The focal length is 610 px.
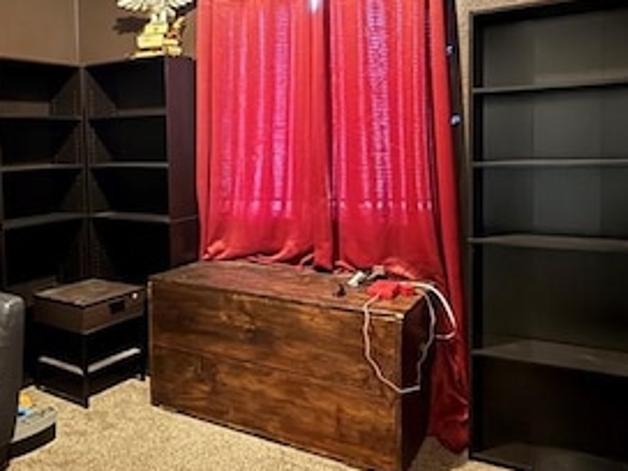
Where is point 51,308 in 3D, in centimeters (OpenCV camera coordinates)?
(-134, 38, 291)

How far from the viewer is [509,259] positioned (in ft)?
9.48

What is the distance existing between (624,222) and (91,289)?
2.40m

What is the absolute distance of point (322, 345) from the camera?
257 cm

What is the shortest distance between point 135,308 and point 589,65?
2.33 m

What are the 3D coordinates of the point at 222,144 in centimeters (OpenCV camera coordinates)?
(-50, -49, 318)

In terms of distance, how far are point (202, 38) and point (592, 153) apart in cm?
183

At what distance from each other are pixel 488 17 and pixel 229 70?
121cm

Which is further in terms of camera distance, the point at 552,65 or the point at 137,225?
the point at 137,225

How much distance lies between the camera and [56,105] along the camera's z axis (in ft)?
11.0

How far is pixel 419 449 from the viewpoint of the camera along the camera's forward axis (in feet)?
9.25

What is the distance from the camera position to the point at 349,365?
2.55 meters

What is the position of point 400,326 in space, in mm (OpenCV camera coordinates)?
(282, 325, 2433)

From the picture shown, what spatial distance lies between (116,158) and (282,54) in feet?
4.12

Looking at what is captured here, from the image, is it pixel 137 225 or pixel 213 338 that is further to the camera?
pixel 137 225

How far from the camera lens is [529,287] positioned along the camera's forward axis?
9.45ft

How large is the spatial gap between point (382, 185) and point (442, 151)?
30 centimetres

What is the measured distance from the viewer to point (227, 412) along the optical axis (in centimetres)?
280

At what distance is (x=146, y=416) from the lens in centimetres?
286

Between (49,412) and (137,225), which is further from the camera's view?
(137,225)

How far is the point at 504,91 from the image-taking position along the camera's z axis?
100 inches
